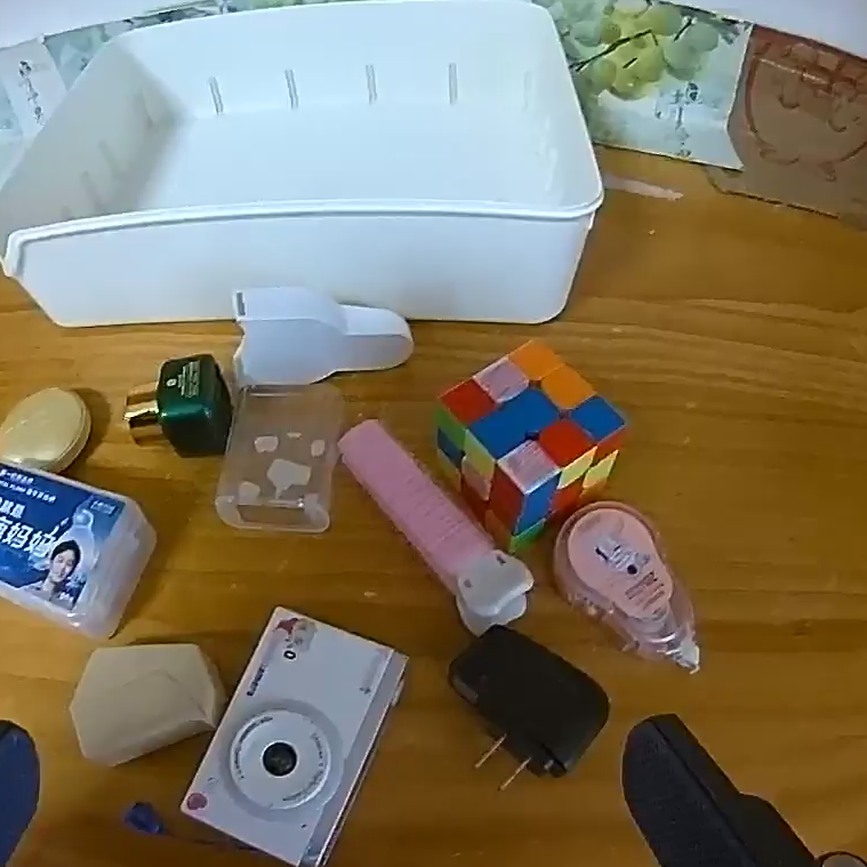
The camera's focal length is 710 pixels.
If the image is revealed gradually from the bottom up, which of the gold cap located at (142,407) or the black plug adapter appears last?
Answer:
the gold cap
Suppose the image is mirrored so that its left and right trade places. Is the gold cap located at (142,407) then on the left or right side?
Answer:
right
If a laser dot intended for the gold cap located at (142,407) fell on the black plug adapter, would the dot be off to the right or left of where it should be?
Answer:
right
